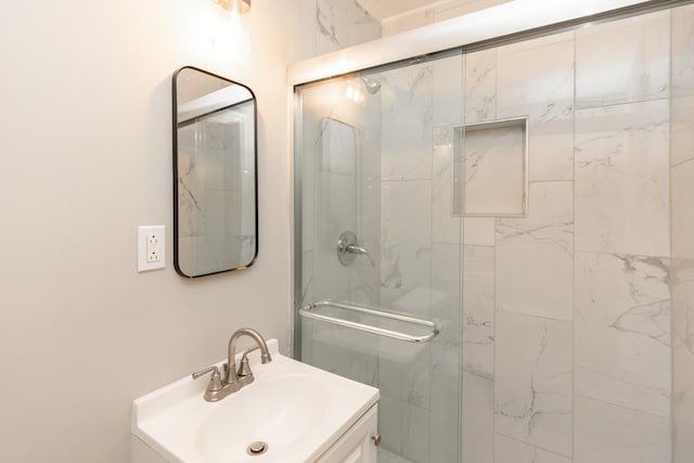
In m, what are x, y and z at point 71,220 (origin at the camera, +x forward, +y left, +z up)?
(0.82, 0.67, 0.03)

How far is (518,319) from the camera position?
169 centimetres

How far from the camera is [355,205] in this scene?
148cm

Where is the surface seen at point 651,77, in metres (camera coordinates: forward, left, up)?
(1.39, -1.26, 0.64)

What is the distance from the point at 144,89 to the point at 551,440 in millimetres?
2221

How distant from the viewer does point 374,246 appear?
1.46 metres

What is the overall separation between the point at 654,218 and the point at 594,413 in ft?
3.00

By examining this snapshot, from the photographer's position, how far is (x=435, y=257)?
1288 millimetres

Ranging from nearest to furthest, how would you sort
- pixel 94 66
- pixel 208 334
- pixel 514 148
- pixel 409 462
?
pixel 94 66 < pixel 208 334 < pixel 409 462 < pixel 514 148

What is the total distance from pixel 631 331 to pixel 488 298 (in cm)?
59

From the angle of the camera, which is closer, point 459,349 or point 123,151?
point 123,151

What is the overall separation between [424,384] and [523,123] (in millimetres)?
1327

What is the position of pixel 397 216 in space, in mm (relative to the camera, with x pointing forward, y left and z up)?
(1370, -206, 62)

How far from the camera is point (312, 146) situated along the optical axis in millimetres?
1494

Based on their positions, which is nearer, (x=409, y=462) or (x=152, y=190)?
(x=152, y=190)

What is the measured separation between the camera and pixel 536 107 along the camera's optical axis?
5.29 ft

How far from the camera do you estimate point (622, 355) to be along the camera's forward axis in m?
1.48

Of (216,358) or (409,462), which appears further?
(409,462)

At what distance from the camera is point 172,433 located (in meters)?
0.90

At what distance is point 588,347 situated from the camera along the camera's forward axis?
1.54m

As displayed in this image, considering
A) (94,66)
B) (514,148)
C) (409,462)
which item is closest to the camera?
(94,66)

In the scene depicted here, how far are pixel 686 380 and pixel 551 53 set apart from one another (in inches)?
57.3

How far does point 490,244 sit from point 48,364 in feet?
5.77
